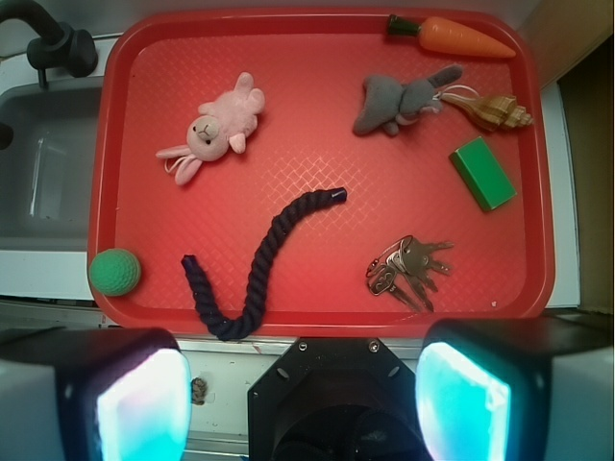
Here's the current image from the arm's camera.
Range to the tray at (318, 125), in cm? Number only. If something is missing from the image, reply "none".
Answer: 30
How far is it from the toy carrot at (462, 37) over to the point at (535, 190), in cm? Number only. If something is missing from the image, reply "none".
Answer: 16
